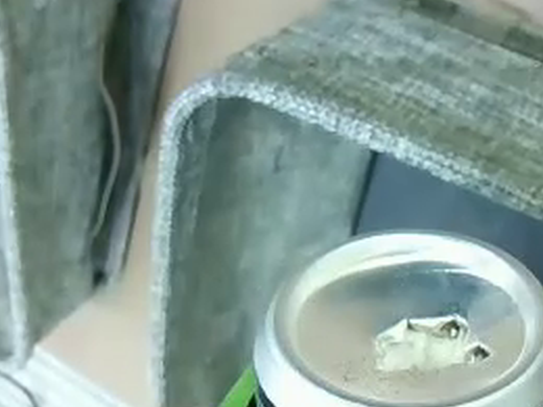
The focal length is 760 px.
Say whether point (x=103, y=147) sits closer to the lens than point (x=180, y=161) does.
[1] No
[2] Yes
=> 1
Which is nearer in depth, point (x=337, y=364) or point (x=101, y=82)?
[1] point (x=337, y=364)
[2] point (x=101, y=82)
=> 1
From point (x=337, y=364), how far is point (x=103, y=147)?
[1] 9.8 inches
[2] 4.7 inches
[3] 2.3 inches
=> 1
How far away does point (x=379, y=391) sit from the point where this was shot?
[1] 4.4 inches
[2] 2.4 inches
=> 1
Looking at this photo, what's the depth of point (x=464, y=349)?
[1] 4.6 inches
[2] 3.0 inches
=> 1
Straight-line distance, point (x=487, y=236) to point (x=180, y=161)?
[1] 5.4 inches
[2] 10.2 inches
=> 1
